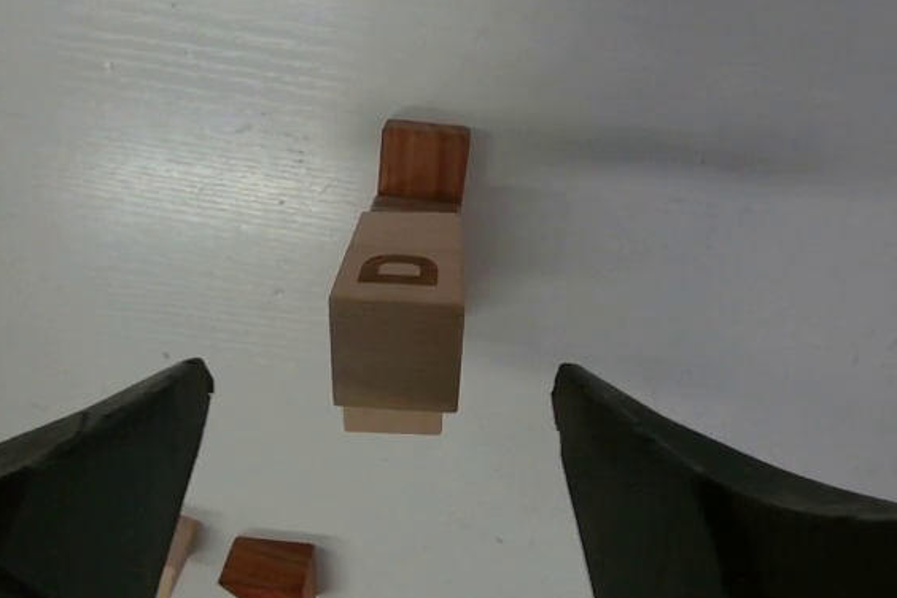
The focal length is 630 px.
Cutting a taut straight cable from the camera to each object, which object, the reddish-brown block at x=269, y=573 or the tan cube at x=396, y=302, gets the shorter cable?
the tan cube

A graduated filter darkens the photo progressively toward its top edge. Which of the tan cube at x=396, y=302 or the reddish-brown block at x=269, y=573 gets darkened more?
the tan cube

